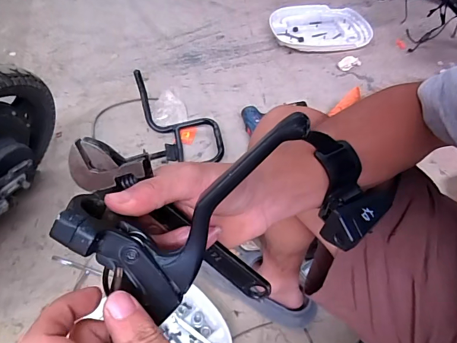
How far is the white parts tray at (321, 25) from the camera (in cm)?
132.4
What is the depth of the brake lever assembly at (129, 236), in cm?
21.5
